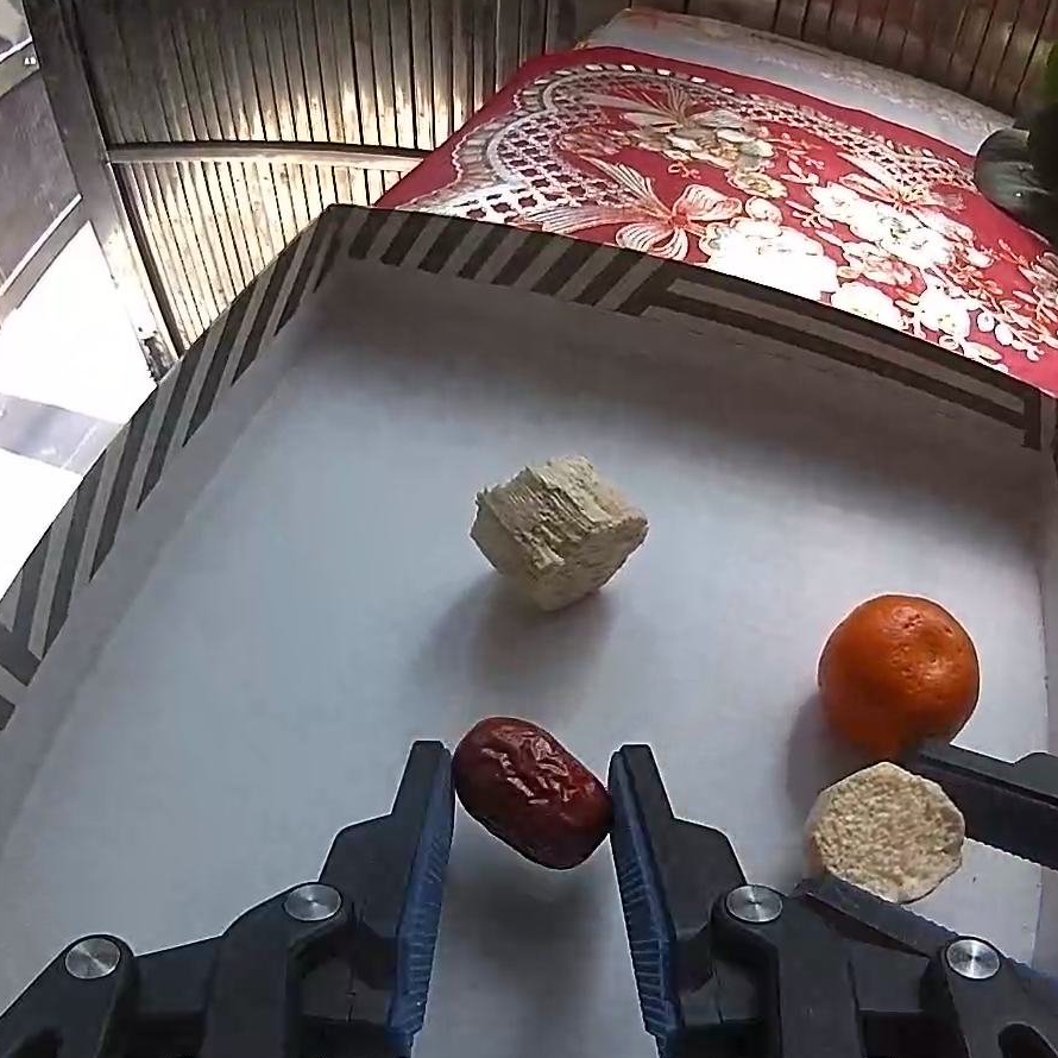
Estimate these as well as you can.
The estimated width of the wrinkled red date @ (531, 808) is 1.8cm.
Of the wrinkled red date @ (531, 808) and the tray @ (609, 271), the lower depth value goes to the wrinkled red date.
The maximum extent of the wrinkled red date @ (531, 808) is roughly 2.8cm.
